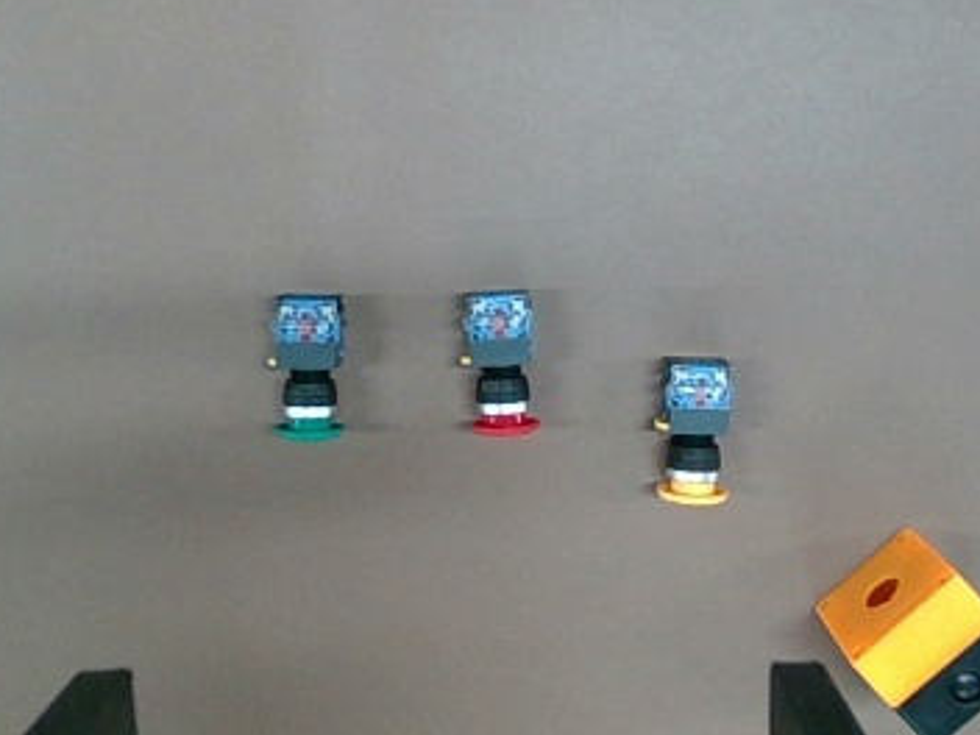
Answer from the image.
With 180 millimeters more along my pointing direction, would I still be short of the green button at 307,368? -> Yes
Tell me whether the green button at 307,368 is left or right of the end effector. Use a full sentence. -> Compared with the jaws, the green button at 307,368 is off to the left.
